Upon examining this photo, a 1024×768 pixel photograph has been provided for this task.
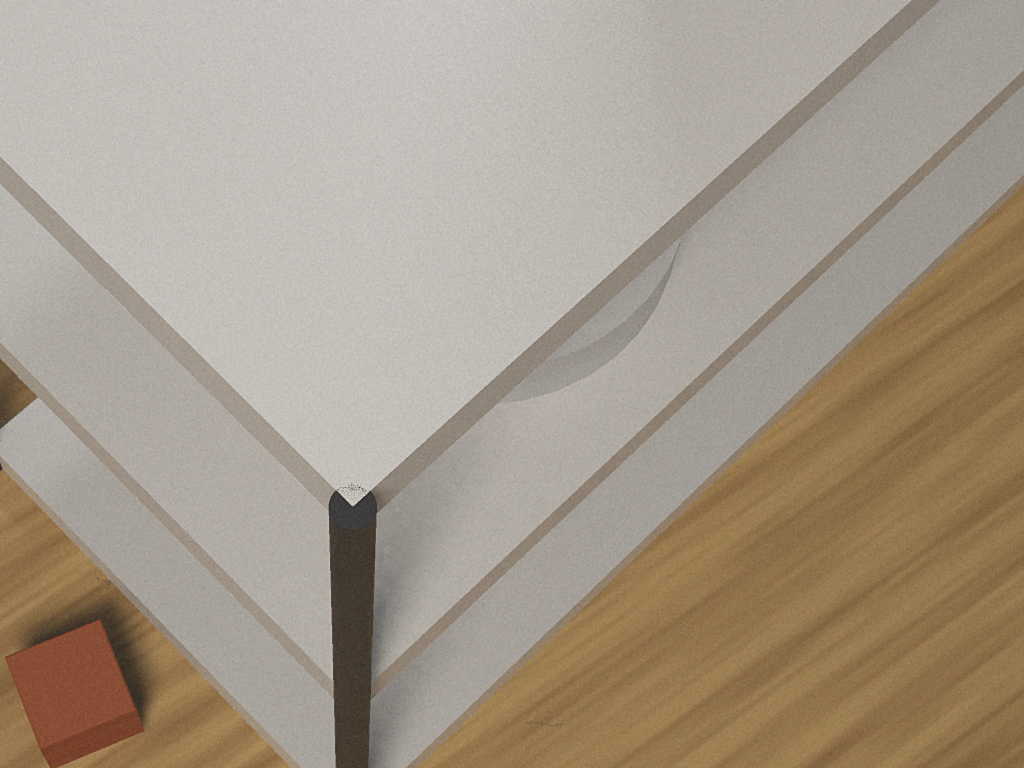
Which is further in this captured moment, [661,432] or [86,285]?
[661,432]

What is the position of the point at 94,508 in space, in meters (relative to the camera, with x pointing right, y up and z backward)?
(-0.129, -0.038, -0.734)

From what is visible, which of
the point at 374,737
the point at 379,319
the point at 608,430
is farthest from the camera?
the point at 374,737

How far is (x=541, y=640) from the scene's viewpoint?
73.2cm

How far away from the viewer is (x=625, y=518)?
0.743 m

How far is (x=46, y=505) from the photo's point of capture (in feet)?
2.415

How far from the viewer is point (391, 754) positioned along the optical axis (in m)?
0.712

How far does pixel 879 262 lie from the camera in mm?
781

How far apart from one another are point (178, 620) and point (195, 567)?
1.7 cm

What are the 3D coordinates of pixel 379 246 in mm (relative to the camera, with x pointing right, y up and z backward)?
(-25, 26, -449)

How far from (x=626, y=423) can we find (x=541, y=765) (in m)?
0.173

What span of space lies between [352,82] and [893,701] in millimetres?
358

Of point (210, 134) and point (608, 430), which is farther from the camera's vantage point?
point (608, 430)

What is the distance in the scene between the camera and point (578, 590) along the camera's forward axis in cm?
73.4

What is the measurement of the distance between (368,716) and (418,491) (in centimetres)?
5.6

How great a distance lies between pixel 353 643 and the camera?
19.75 inches

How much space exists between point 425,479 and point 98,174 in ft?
0.531

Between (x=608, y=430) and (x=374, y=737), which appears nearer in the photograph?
(x=608, y=430)

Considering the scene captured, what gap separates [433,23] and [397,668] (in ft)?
0.595

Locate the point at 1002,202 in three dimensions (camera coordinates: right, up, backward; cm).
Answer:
(16.6, 6.2, -80.7)

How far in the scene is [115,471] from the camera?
597mm

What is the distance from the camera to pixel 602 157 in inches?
18.07

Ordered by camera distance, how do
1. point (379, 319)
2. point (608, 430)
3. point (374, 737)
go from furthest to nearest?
1. point (374, 737)
2. point (608, 430)
3. point (379, 319)
